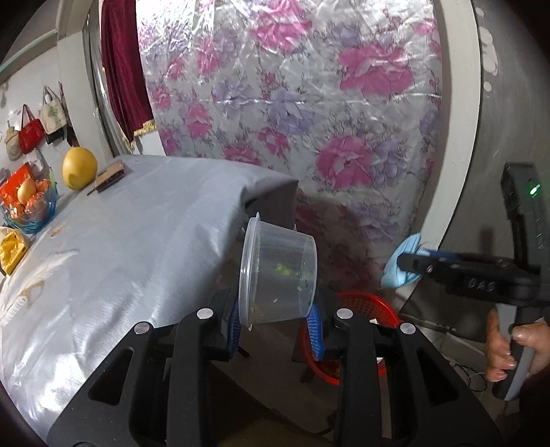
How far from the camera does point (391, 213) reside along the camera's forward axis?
12.60 inches

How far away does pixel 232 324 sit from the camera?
0.075 m

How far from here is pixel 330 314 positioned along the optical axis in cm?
8.1

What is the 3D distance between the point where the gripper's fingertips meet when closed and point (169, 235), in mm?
113

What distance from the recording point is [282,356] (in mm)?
689

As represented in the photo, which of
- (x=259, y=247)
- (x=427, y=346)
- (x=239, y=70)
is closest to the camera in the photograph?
(x=427, y=346)

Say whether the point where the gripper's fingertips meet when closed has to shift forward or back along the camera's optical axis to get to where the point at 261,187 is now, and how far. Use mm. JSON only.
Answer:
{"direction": "forward", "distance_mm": 75}

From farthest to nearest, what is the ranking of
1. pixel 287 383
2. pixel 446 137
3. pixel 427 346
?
pixel 287 383 > pixel 446 137 > pixel 427 346

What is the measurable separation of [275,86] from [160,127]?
507 mm

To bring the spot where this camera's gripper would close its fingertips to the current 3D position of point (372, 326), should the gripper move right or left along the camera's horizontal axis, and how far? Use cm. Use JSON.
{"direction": "right", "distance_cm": 3.8}

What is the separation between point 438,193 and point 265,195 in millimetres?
340

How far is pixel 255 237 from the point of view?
9.6cm

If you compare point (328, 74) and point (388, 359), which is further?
point (328, 74)

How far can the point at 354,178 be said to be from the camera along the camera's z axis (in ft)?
1.120

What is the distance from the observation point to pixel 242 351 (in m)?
0.692

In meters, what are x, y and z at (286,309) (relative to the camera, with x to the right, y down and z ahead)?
(0.005, 0.041, 0.090)

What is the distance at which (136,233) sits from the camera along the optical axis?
0.650 ft

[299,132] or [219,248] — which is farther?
[299,132]

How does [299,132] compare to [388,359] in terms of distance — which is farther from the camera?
[299,132]

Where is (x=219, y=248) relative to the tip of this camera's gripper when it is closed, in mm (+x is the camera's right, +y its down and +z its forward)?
(-43, -13, 30)

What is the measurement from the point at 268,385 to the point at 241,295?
2.528 feet

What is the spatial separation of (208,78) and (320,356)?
536mm

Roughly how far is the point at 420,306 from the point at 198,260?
0.709 meters

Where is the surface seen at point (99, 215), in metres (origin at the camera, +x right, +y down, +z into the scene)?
(-0.290, -0.008, 0.259)

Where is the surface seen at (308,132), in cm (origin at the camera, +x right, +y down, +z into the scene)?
(5.7, -15.5, 34.7)

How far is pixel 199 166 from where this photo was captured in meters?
0.301

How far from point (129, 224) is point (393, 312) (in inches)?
19.32
